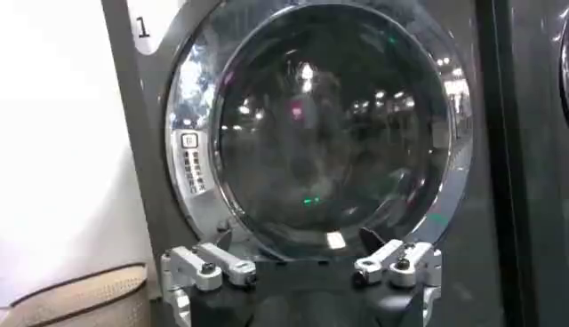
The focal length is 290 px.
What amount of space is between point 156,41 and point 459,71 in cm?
53.1

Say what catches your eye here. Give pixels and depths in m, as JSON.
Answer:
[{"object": "door", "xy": [329, 124], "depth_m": 0.582}]

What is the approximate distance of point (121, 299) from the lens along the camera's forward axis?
775 mm

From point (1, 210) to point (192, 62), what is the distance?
116.7 centimetres

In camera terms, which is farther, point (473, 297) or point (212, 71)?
point (473, 297)

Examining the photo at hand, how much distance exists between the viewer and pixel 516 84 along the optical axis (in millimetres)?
602

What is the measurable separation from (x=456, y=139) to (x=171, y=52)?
1.749ft

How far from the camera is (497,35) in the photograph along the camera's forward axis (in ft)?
1.969

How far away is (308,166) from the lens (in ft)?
1.921

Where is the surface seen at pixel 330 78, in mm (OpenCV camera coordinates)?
(86, -169, 560)

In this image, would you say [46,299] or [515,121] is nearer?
[515,121]

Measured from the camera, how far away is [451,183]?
57.0 centimetres

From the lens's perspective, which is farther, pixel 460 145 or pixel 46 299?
pixel 46 299

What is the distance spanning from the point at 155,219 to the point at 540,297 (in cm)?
80.9

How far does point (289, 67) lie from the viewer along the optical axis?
0.536 meters

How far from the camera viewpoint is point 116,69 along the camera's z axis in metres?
0.475

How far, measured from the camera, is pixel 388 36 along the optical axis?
516 mm

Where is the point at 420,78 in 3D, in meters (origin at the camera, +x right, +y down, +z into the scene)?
(0.253, -0.166, 0.545)
